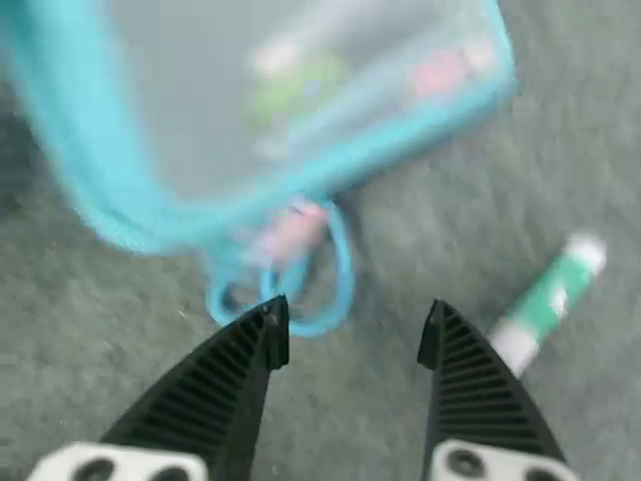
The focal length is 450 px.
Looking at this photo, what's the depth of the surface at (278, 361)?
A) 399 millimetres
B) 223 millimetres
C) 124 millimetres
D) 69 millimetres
C
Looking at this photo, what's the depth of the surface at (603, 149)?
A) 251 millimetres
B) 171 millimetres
A
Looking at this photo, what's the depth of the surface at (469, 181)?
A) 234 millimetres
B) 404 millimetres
A
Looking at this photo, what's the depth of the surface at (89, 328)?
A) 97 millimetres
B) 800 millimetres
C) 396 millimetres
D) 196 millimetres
D
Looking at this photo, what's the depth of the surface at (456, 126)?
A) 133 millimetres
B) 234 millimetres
B
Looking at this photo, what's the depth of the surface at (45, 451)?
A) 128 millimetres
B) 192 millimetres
B
